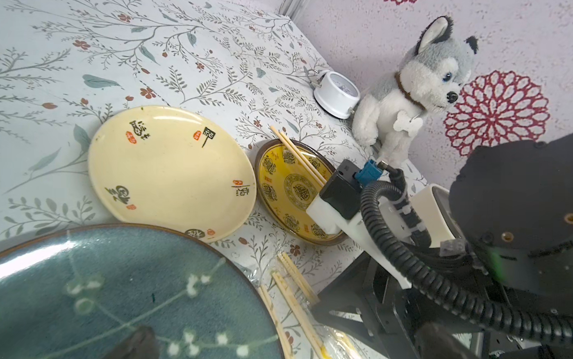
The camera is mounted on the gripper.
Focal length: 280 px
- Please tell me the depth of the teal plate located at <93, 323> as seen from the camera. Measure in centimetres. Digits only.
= 17.1
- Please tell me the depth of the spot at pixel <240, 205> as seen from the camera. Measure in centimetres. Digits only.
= 27.8
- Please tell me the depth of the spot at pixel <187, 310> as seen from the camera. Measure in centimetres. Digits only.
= 19.8
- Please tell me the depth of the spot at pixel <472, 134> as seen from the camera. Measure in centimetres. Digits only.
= 57.3
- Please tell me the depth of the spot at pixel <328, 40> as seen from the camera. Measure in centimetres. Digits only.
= 73.3
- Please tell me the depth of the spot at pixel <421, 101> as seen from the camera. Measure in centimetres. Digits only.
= 47.0
